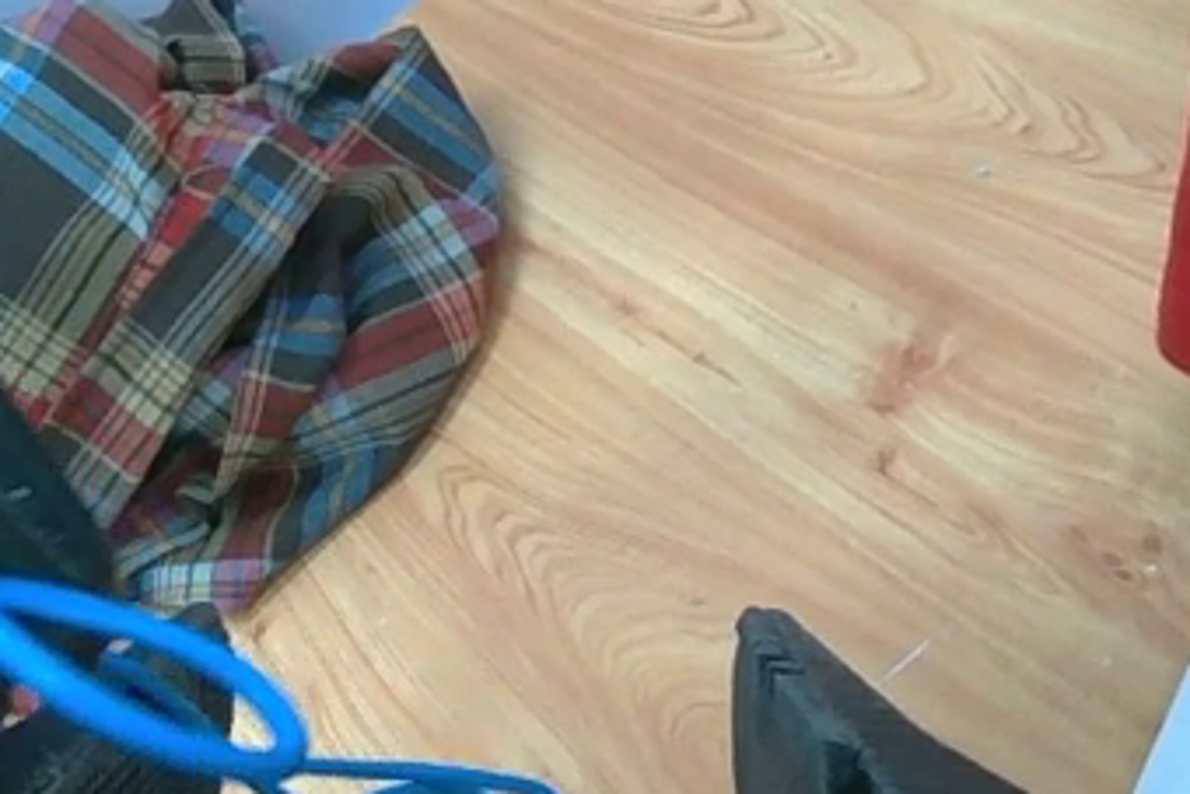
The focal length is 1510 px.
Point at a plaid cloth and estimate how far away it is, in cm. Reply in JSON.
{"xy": [197, 288], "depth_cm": 47.8}
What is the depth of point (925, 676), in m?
0.39
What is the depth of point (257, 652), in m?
0.49
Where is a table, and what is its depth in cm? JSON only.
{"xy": [827, 78], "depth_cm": 53.3}
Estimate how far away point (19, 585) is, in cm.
9.0
